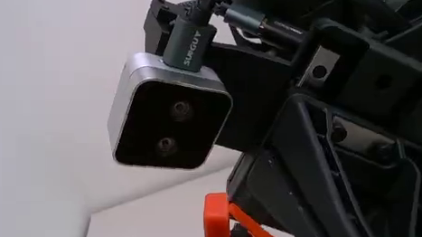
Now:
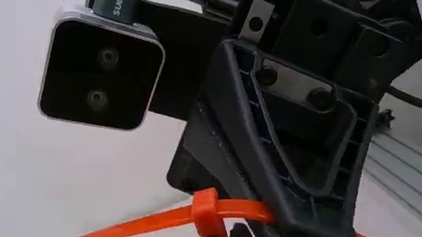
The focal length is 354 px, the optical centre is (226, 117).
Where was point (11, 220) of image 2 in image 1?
[16, 188]
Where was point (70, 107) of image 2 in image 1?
moved
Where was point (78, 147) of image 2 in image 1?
[83, 124]
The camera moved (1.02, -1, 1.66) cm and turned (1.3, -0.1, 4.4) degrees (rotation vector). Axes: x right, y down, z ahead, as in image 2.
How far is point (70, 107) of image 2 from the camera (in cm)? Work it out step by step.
Match in image 1: it moved, so can't triangulate
Depth ≈ 13.4 cm
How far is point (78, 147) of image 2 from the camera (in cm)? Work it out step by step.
Match in image 1: (83, 124)
Lens distortion: small
With the camera's turn undone = (83, 124) rotated by (-1.3, 0.1, -4.4) degrees = (85, 143)
Shift in x = 85 − 78 = 7 px, too small to triangulate
Depth ≈ 84.1 cm
